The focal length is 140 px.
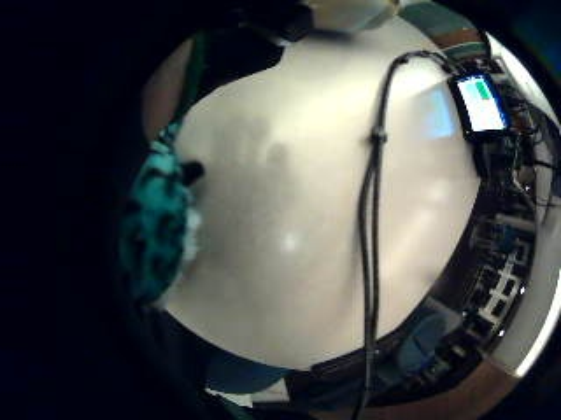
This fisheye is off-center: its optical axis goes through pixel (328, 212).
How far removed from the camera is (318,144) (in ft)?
0.280

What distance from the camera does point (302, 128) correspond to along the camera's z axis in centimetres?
8.0

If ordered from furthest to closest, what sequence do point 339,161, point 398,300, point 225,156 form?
point 398,300 → point 339,161 → point 225,156

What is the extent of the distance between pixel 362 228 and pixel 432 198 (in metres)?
0.094

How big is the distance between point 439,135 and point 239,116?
0.664 ft

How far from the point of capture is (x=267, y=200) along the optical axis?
80 mm

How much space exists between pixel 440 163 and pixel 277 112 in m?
0.173

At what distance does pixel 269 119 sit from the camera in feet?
0.237

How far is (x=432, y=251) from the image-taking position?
142 mm

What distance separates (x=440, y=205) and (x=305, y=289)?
0.551 feet

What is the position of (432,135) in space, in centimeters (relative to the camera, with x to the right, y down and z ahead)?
(11.6, -8.6, 11.9)

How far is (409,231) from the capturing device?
0.121 metres

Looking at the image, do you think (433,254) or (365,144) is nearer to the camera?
(365,144)

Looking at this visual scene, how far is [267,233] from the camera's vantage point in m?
0.082

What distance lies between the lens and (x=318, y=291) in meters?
0.101

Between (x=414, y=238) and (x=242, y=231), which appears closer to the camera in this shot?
(x=242, y=231)

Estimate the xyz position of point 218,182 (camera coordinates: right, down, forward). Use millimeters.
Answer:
(-64, -17, 66)

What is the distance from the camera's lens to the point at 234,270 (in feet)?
0.248

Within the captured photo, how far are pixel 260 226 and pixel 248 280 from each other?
4.1 cm

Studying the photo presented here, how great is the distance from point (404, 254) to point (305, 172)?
11.5cm

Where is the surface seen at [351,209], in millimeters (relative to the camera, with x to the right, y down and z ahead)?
(16, -2, 102)

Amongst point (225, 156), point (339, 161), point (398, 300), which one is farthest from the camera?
point (398, 300)
